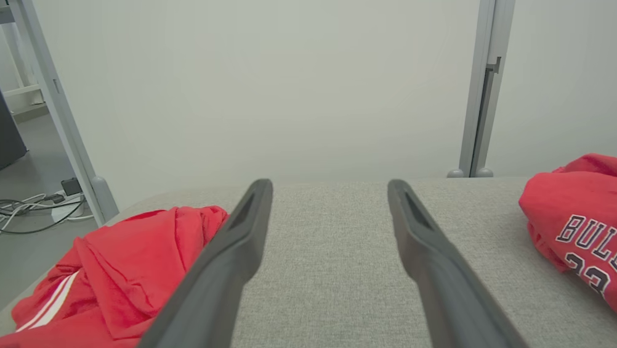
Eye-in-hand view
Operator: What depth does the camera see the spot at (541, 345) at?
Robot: 19.3cm
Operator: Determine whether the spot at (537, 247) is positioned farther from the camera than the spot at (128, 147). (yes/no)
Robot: No
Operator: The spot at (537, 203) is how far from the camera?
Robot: 24.5cm
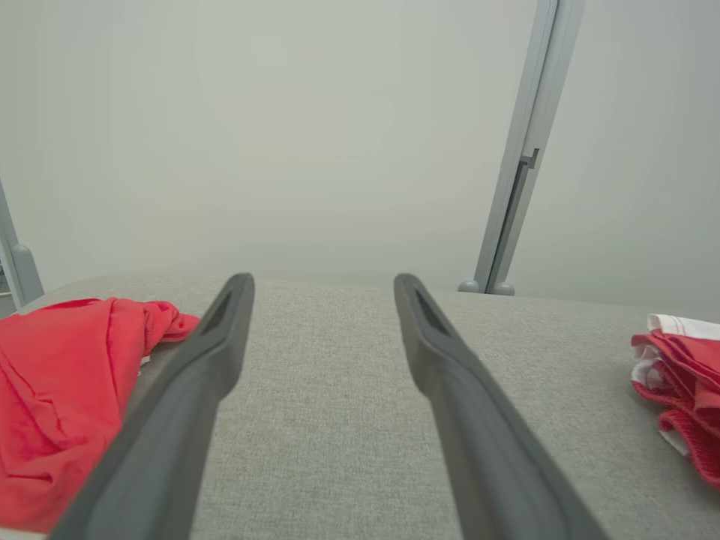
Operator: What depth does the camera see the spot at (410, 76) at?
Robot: 59.0cm
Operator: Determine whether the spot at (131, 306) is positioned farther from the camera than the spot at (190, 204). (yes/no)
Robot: No
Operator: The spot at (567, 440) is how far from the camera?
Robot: 25.4cm
